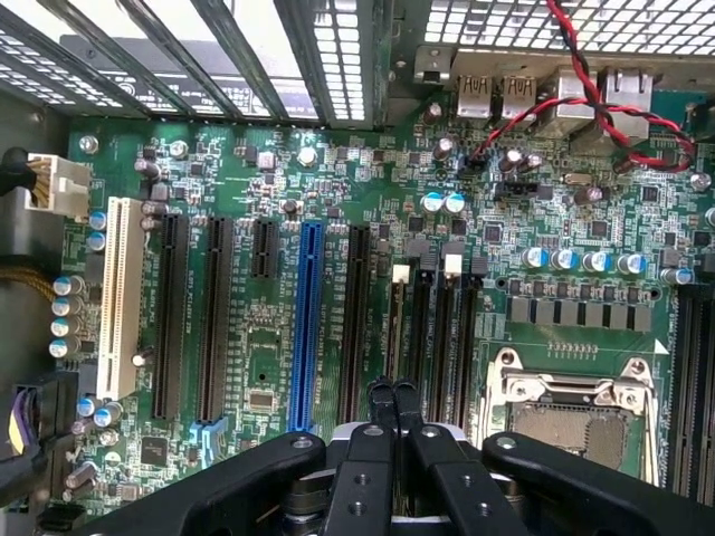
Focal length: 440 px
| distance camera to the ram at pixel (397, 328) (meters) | 0.192 |
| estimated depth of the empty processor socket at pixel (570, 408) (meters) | 0.189 |
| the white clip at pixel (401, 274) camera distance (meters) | 0.174 |
